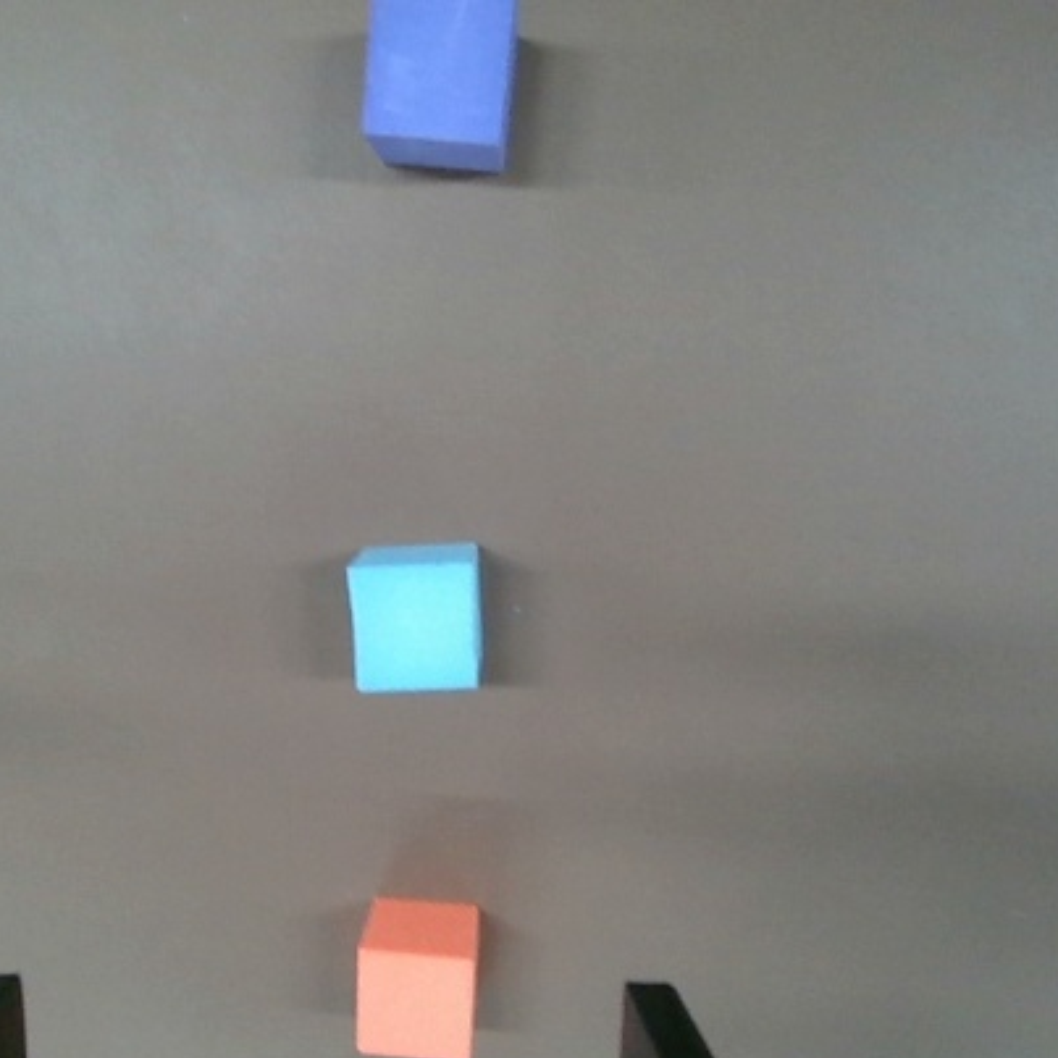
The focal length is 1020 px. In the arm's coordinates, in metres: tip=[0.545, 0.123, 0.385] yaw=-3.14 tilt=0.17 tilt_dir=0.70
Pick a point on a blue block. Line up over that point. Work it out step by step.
Blue block: pixel (416, 615)
Going straight down, the gripper lands at: (459, 607)
Error right in the image ~ -0.020 m
Error up in the image ~ -0.004 m
Image right, in the arm's axes = (cos(yaw), sin(yaw)) = (cos(-3.14), sin(-3.14)) = (-1.000, -0.002)
Image up, in the arm's axes = (-sin(yaw), cos(yaw)) = (0.002, -1.000)
Move = error right * image right + error up * image up = -0.020 * (-1.000, -0.002) + (-0.004) * (0.002, -1.000) = (0.020, 0.004) m
Target = tip + move = (0.545, 0.123) + (0.020, 0.004) = (0.565, 0.127) m
Length of the move = sqrt(0.020**2 + 0.004**2) = 0.02040 m
Already lined up (within 0.02 m)? 0.02040 >= 0.02, so no
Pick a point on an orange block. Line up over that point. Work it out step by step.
Orange block: pixel (421, 977)
Going straight down, the gripper lands at: (459, 607)
Error right in the image ~ -0.019 m
Error up in the image ~ -0.200 m
Image right, in the arm's axes = (cos(yaw), sin(yaw)) = (cos(-3.14), sin(-3.14)) = (-1.000, -0.002)
Image up, in the arm's axes = (-sin(yaw), cos(yaw)) = (0.002, -1.000)
Move = error right * image right + error up * image up = -0.019 * (-1.000, -0.002) + (-0.200) * (0.002, -1.000) = (0.019, 0.200) m
Target = tip + move = (0.545, 0.123) + (0.019, 0.200) = (0.564, 0.323) m
Length of the move = sqrt(0.019**2 + 0.200**2) = 0.201 m
Already lined up (within 0.02 m)? 0.201 >= 0.02, so no
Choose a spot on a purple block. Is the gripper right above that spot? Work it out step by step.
Purple block: pixel (442, 82)
Going straight down, the gripper lands at: (459, 607)
Error right in the image ~ -0.007 m
Error up in the image ~ 0.227 m
Image right, in the arm's axes = (cos(yaw), sin(yaw)) = (cos(-3.14), sin(-3.14)) = (-1.000, -0.002)
Image up, in the arm's axes = (-sin(yaw), cos(yaw)) = (0.002, -1.000)
Move = error right * image right + error up * image up = -0.007 * (-1.000, -0.002) + 0.227 * (0.002, -1.000) = (0.007, -0.227) m
Target = tip + move = (0.545, 0.123) + (0.007, -0.227) = (0.552, -0.104) m
Length of the move = sqrt(0.007**2 + (-0.227)**2) = 0.227 m
Lined up (within 0.02 m)? 0.227 >= 0.02, so no
